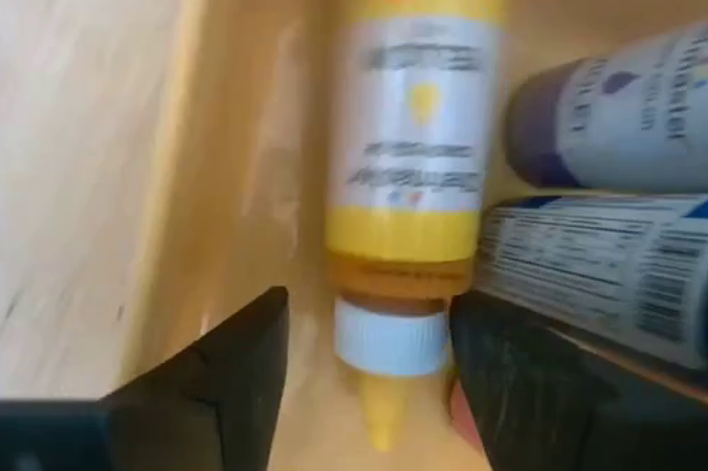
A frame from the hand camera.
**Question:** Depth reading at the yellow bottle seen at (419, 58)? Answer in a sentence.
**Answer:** I'd say 8 cm.

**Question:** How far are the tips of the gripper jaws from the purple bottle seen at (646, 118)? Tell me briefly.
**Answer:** My estimate: 7 cm.

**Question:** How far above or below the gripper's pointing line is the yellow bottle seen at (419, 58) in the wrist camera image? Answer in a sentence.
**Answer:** Nudge it 6 cm up.

